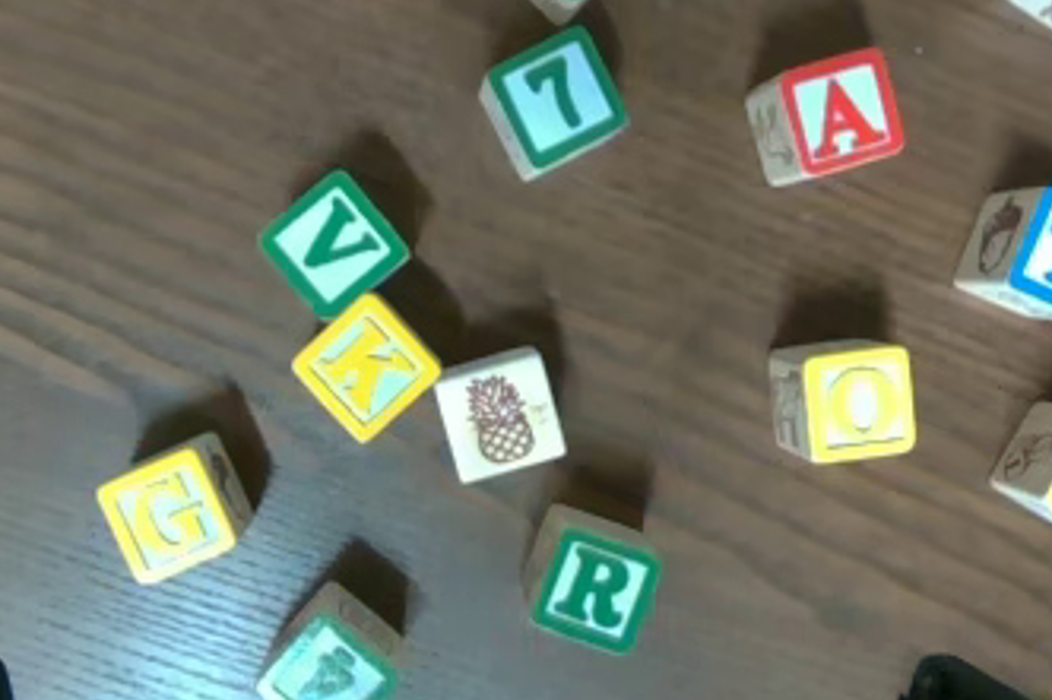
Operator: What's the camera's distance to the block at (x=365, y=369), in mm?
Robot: 279 millimetres
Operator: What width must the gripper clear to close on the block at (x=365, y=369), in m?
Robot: 0.030 metres
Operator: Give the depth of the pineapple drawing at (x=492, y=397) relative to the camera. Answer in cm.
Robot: 28.0 centimetres
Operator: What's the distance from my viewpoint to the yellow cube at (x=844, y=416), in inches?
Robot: 11.2 inches
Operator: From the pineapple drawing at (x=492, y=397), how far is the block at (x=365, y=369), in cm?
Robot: 3.5 centimetres
